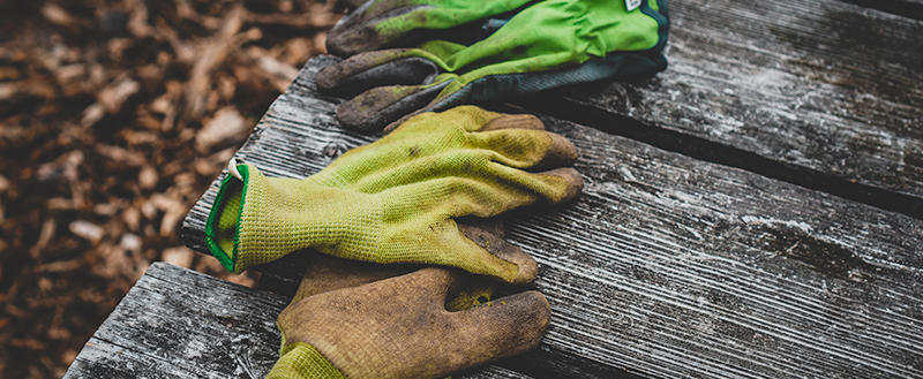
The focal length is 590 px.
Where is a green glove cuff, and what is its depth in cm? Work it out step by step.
Position in the image: (289, 220)
Opposite edges: (208, 220), (381, 218)
Span in pixels = √((381 − 208)² + (220 − 218)²) = 173 px
Actual span ≈ 9.8 cm
Depth = focal length × actual span / span in pixels = 590 × 9.8 / 173 = 33.4 cm
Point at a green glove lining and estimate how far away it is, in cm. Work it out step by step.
Position in the image: (226, 219)
Opposite edges: (222, 264), (239, 165)
Span in pixels = √((239 − 222)² + (264 − 165)²) = 100 px
Actual span ≈ 5.8 cm
Depth = focal length × actual span / span in pixels = 590 × 5.8 / 100 = 34.2 cm
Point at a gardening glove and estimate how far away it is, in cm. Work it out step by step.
Position in the image: (403, 196)
Opposite edges: (205, 230), (576, 172)
Span in pixels = √((576 − 205)² + (230 − 172)²) = 376 px
Actual span ≈ 23.7 cm
Depth = focal length × actual span / span in pixels = 590 × 23.7 / 376 = 37.2 cm
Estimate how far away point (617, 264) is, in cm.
39.6
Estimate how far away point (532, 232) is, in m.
0.406
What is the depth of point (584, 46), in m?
0.483
